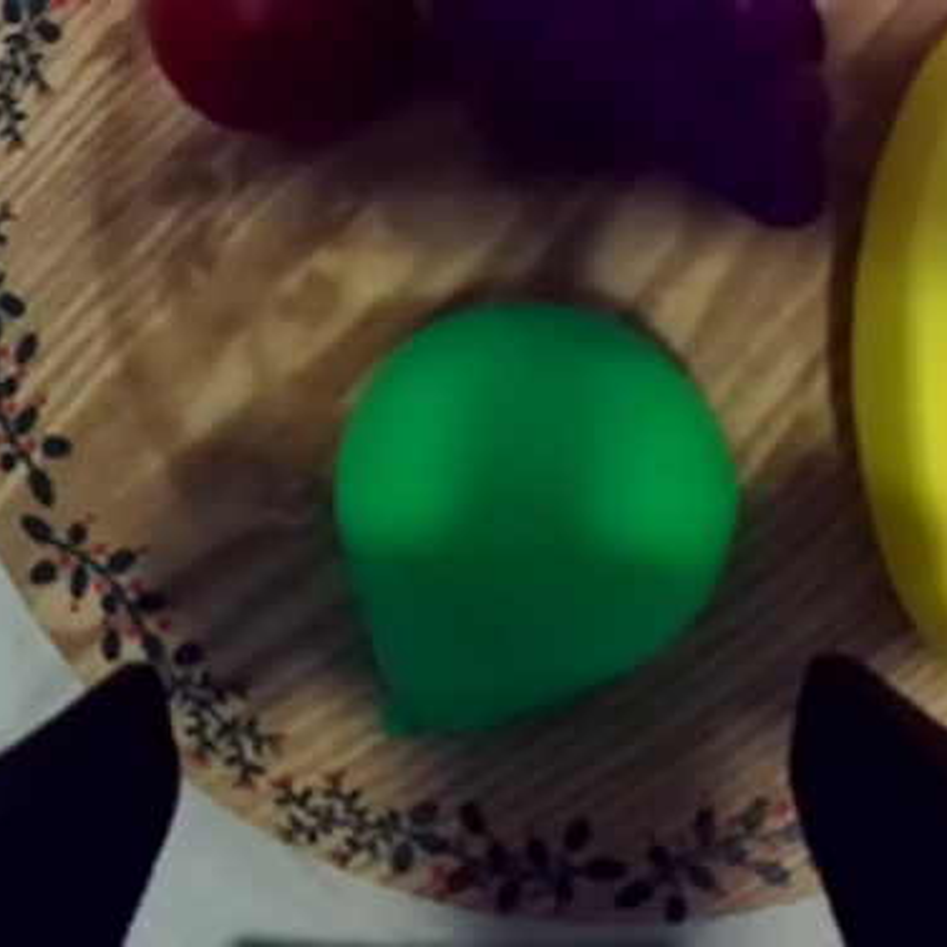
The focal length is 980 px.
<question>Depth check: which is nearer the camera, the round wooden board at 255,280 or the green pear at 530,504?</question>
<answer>The green pear</answer>
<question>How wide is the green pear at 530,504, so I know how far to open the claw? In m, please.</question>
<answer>About 0.060 m</answer>
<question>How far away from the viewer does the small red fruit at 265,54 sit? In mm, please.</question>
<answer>About 150 mm</answer>
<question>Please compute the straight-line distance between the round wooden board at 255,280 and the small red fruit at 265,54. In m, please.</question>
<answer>About 0.052 m</answer>
